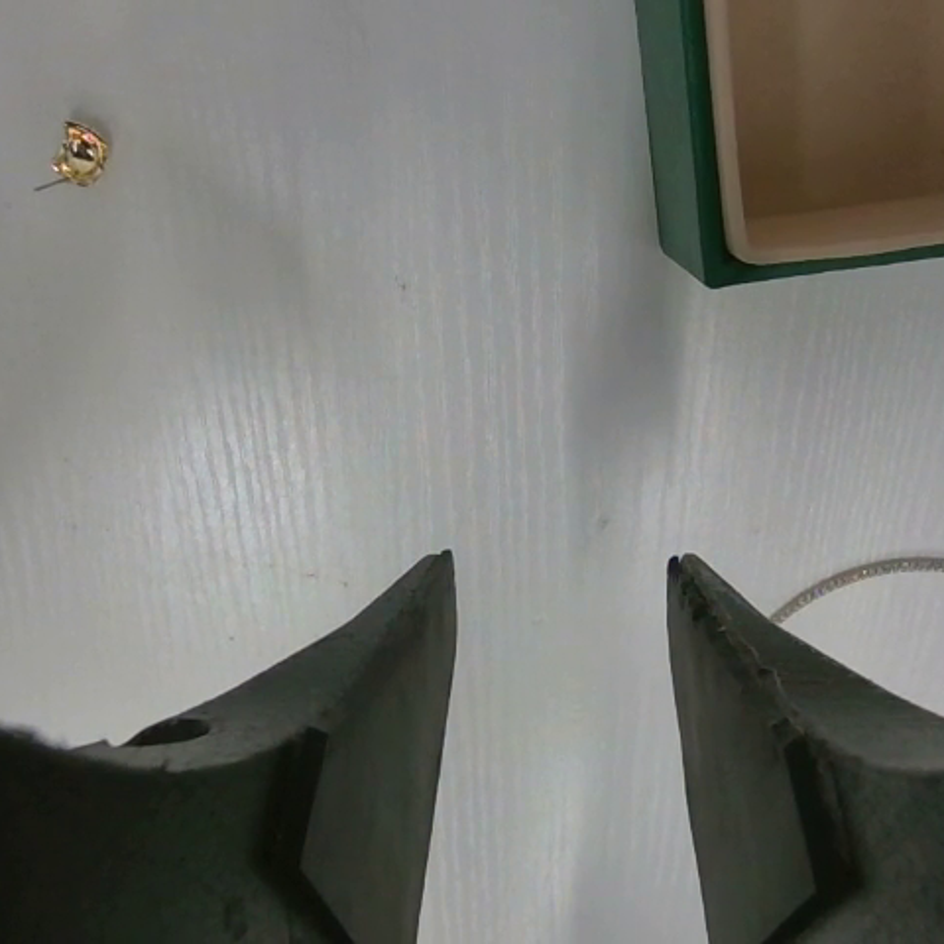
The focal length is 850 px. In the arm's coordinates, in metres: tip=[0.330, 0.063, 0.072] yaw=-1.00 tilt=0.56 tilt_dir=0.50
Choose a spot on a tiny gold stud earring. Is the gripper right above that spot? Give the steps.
Tiny gold stud earring: at (83, 156)
Where the gripper would land: (550, 459)
Error right in the image ~ -0.099 m
Error up in the image ~ 0.071 m
Image right, in the arm's axes = (cos(yaw), sin(yaw)) = (cos(-1.00), sin(-1.00)) = (0.540, -0.841)
Image up, in the arm's axes = (-sin(yaw), cos(yaw)) = (0.841, 0.540)
Move = error right * image right + error up * image up = -0.099 * (0.540, -0.841) + 0.071 * (0.841, 0.540) = (0.006, 0.122) m
New position = tip + move = (0.330, 0.063) + (0.006, 0.122) = (0.336, 0.185) m
Length of the move = sqrt(0.006**2 + 0.122**2) = 0.122 m
Lined up (within 0.02 m)? 0.122 >= 0.02, so no
